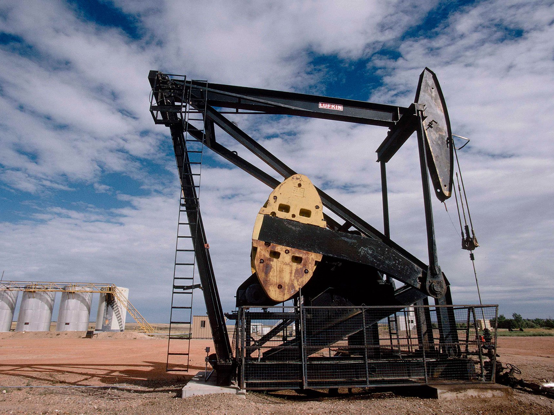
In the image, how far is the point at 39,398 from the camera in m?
6.47

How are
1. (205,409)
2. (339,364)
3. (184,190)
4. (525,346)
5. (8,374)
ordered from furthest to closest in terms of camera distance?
(525,346) → (8,374) → (184,190) → (339,364) → (205,409)

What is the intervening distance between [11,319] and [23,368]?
2458 centimetres

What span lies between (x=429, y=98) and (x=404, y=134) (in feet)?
2.92

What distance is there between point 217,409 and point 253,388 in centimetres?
87

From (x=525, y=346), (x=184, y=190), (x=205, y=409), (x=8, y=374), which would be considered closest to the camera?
(x=205, y=409)

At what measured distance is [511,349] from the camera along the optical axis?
62.1 feet

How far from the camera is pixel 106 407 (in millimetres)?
5845

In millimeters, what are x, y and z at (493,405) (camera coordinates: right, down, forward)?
(3439, 3146, 5808)

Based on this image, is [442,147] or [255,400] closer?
[255,400]

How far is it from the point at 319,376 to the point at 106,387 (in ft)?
14.9

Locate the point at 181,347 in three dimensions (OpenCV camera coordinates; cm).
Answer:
(-558, 821, 2121)

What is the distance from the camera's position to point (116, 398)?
6.52 m

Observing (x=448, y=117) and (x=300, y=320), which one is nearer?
(x=300, y=320)

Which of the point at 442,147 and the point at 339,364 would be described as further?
the point at 442,147

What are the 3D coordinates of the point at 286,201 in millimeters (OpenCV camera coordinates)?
(161, -108, 6435)

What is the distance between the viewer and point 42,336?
27773 mm

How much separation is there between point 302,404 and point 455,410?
90.1 inches

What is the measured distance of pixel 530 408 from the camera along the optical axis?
18.5 ft

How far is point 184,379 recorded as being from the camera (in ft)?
29.0

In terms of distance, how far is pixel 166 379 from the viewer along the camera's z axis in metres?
8.98

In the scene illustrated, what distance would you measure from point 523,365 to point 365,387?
8.16 meters

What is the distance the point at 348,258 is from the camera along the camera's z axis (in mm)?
6359
